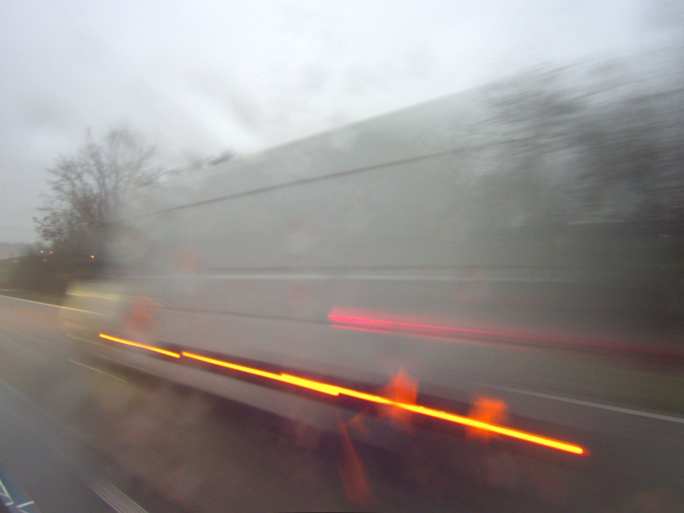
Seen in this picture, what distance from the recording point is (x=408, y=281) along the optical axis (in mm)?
2423

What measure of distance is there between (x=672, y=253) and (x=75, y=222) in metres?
33.3

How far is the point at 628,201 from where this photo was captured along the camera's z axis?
182cm

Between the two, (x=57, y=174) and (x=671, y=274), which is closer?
(x=671, y=274)

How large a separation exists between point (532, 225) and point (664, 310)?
23.8 inches

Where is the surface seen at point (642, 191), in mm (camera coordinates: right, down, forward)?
(1233, -259, 1793)

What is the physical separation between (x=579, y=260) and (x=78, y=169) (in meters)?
41.9

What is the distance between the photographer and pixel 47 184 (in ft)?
112

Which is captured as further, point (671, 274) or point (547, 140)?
point (547, 140)

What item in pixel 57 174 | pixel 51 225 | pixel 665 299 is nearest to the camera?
pixel 665 299

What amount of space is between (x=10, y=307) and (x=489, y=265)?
1834 cm

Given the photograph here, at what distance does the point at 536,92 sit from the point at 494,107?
0.20 meters

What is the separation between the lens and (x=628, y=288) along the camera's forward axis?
1.79m

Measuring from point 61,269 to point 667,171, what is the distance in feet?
120

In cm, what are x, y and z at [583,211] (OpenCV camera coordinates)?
(107, -19, 192)

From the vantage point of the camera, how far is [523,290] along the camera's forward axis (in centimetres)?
205

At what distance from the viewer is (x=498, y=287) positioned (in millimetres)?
2149

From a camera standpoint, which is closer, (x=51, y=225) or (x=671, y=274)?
(x=671, y=274)

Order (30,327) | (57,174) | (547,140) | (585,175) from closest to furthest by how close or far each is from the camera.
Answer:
(585,175), (547,140), (30,327), (57,174)

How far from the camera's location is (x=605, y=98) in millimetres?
1953

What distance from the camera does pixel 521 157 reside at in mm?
2141

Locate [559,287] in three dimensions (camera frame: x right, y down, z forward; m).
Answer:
(0.98, 0.13, 1.94)

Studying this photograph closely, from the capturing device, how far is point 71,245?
30.7 meters
